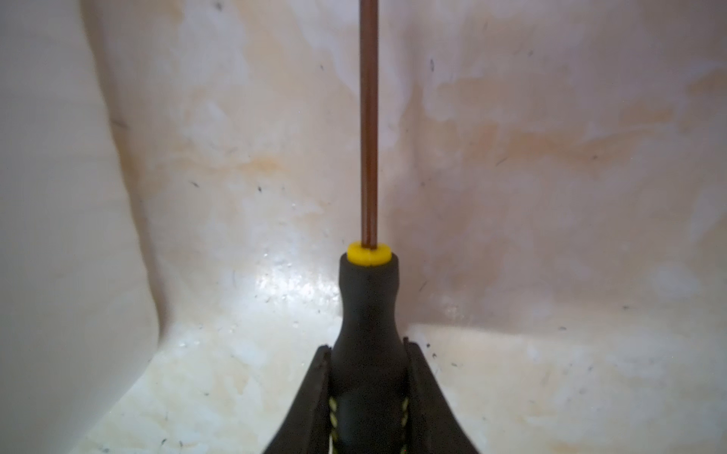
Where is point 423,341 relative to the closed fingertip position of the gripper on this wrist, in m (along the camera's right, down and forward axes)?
(0.026, -0.004, 0.012)

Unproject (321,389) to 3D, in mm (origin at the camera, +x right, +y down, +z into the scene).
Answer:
(-11, 42, 67)

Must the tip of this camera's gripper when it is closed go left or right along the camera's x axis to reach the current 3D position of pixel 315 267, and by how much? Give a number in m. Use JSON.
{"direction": "left", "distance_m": 0.018}

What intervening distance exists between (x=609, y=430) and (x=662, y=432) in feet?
0.064

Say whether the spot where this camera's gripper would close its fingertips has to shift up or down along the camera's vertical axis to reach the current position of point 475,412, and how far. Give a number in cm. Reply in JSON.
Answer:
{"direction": "down", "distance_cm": 3.0}

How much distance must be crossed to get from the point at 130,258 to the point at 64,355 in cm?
3.4

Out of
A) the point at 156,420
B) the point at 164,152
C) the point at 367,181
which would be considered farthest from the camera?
the point at 156,420

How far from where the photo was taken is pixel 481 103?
0.266ft

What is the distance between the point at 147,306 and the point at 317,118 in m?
0.105

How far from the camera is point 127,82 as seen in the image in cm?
9.0

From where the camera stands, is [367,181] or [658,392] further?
[658,392]

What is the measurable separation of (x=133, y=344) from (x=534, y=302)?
159mm

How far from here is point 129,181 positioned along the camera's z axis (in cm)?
10.0

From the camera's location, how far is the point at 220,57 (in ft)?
0.279

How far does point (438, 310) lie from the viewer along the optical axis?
0.102 metres

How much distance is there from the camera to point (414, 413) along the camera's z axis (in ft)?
0.212

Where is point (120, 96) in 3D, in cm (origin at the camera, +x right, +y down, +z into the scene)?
(-8.8, -4.2, 9.1)

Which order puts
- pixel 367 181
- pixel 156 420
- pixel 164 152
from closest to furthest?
pixel 367 181 < pixel 164 152 < pixel 156 420

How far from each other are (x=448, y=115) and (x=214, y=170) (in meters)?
0.086

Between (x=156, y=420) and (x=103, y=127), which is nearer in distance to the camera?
(x=103, y=127)

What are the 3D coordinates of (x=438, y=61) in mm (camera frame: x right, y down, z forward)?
(23, -47, 79)

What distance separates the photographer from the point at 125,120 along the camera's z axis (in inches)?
3.68

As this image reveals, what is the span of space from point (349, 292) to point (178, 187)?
0.259 ft

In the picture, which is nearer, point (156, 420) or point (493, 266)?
point (493, 266)

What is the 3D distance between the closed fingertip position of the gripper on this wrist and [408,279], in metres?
0.035

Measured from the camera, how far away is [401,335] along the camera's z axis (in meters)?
0.107

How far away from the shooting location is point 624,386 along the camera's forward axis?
0.102 m
